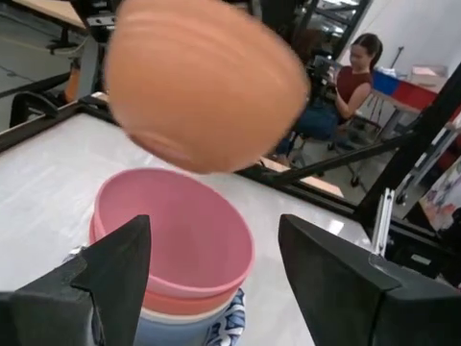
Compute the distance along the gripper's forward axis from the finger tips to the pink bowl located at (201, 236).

17.8 cm

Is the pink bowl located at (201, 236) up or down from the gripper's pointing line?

down

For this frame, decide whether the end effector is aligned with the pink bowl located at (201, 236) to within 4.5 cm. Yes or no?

no

